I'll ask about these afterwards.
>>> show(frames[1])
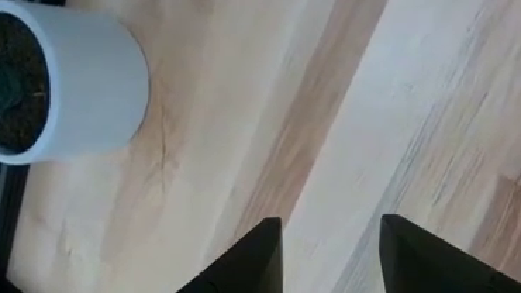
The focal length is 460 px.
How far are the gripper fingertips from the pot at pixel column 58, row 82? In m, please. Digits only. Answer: 0.207
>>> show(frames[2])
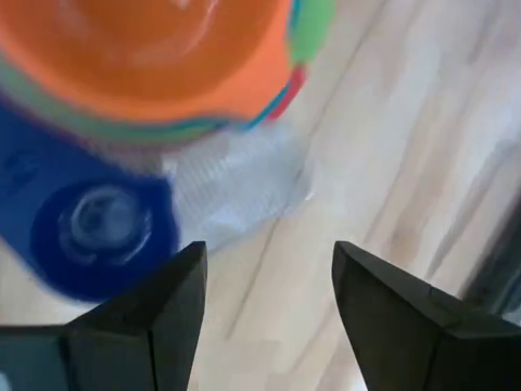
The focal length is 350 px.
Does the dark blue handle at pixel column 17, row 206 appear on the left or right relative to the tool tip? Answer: left
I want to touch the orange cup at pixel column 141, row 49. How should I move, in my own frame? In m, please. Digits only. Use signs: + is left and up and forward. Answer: 0.047, 0.062, 0.047
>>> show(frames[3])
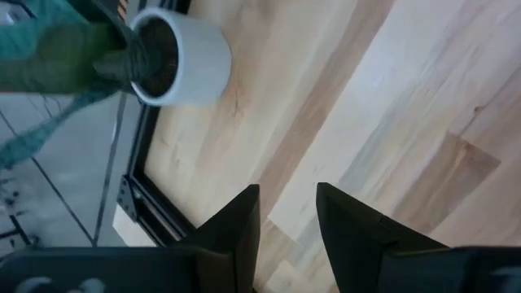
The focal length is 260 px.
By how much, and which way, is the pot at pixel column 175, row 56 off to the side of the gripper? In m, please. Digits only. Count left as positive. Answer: 0.101
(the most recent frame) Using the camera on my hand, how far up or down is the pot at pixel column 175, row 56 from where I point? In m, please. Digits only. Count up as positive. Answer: 0.053
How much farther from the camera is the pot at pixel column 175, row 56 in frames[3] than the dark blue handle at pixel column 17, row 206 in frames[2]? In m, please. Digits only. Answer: 0.133
